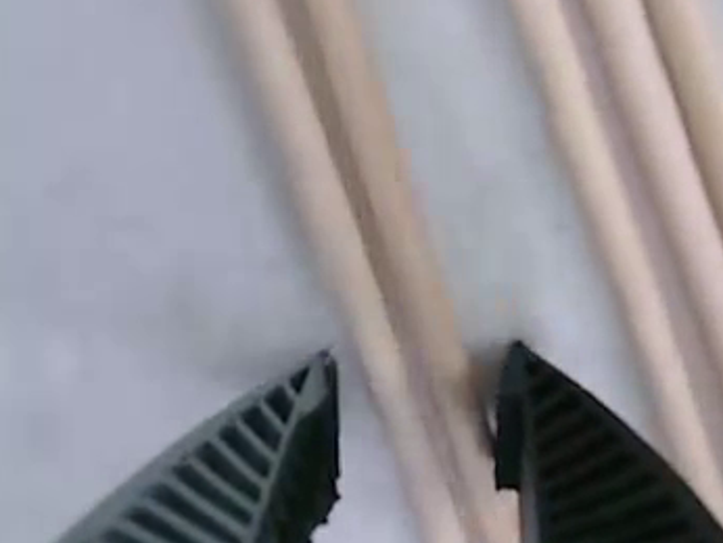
Question: Camera distance of the point at [544, 374]? In mm, please. No need to be exact.
Answer: Relative to the camera, the point at [544, 374] sits at a depth of 120 mm.

Question: Say the depth of the point at [174, 341]. In mm, please. No need to be exact.
Answer: The camera sees the point at [174, 341] at a depth of 144 mm.

Question: Looking at this photo, what's the depth of the point at [347, 410]? In mm, please. No need to be exact.
Answer: From the viewpoint of this photo, the point at [347, 410] is 149 mm away.

Question: Along the camera's depth axis, how much farther is the point at [19, 270] than the point at [577, 493]? In mm, please. No need to be exact.
Answer: With the point at [577, 493] set to zero depth, the point at [19, 270] sits at 38 mm.

Question: How much distance separates the camera from the point at [644, 514]? In mm, please. No need to be exact.
Answer: The distance between the lens and the point at [644, 514] is 97 mm.

Question: Find the depth of the point at [166, 431]. In mm, please. No need to be exact.
Answer: The camera sees the point at [166, 431] at a depth of 151 mm.

